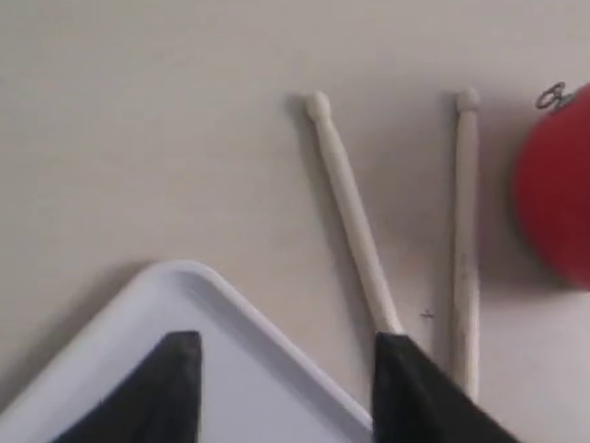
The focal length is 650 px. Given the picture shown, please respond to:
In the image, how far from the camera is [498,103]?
0.429 m

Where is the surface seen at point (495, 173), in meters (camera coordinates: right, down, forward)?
(0.130, -0.031, 0.420)

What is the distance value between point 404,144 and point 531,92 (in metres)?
0.104

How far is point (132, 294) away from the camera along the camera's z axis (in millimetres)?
337

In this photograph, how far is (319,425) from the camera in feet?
1.184

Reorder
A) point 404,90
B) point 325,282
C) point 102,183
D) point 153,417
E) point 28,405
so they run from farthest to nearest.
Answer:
1. point 404,90
2. point 325,282
3. point 102,183
4. point 28,405
5. point 153,417

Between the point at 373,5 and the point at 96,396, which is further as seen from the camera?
the point at 373,5

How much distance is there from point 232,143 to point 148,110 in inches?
1.98

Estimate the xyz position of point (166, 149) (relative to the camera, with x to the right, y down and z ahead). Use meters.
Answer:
(-0.072, -0.040, 0.360)

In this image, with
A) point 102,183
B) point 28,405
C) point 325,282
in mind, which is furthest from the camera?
point 325,282

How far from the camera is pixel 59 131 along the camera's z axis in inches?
13.58

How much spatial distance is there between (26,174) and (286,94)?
0.499 feet

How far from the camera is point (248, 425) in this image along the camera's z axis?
1.147 ft

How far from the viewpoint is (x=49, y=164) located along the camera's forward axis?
34.1 centimetres

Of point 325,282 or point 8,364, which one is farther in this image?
point 325,282

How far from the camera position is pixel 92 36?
358mm

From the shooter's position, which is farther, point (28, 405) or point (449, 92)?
point (449, 92)

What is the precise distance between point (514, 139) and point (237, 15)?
0.196 meters

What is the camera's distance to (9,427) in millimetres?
314

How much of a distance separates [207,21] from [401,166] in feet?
0.477

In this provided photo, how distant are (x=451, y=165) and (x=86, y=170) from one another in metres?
0.221

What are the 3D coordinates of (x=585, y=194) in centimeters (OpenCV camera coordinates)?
(15.3, -1.4, 34.6)

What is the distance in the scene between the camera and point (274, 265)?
368 millimetres
